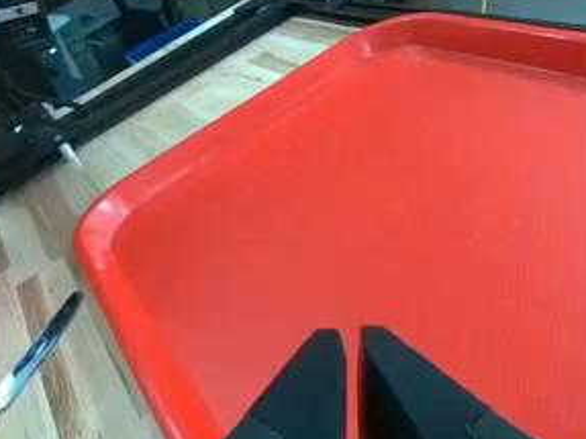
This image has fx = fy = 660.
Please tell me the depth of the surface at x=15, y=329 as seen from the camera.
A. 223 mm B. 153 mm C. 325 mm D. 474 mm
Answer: D.
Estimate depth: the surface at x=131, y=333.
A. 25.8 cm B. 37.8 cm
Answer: B.
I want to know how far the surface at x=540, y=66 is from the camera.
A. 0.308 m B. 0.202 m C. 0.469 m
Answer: C.
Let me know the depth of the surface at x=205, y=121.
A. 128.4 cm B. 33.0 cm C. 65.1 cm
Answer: C.
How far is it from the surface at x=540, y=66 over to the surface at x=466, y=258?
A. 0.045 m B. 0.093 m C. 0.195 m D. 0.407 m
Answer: C.
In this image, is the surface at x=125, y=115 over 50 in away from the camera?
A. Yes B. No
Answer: B.
